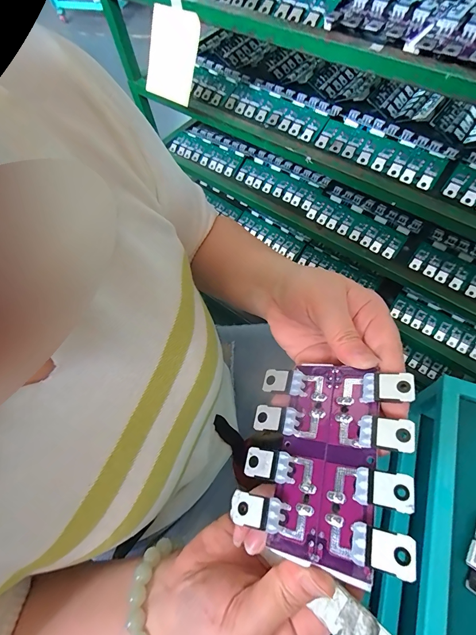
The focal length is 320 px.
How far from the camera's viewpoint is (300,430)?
191mm

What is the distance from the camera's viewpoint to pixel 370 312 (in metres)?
0.210

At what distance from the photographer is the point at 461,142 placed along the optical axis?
0.466 meters

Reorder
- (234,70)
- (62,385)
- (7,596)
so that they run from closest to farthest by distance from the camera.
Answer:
(62,385), (7,596), (234,70)

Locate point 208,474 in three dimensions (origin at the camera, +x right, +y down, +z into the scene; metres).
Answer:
(-0.039, 0.210, 0.431)

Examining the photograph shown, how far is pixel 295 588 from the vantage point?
159mm

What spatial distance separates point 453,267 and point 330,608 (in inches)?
20.41

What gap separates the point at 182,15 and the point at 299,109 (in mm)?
205

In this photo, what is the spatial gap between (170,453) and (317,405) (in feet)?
0.428

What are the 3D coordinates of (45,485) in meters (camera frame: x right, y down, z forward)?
(-0.113, 0.098, 0.192)

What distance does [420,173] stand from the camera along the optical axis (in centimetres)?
42.8

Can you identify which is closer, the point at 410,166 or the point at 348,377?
the point at 348,377

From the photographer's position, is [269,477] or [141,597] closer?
[269,477]

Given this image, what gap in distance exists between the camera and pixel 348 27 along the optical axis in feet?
1.150

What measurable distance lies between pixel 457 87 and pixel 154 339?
1.204ft

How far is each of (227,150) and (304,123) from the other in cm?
25.5

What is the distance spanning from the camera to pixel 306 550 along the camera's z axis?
0.160 metres

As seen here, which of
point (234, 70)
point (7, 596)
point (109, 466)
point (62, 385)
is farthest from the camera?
point (234, 70)

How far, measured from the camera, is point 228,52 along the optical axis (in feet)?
2.085

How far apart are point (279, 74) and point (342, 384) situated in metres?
0.631

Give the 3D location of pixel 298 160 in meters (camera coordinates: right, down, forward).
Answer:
(0.095, -0.243, 0.491)

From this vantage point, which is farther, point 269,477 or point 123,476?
point 123,476

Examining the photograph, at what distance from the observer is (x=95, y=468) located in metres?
0.215
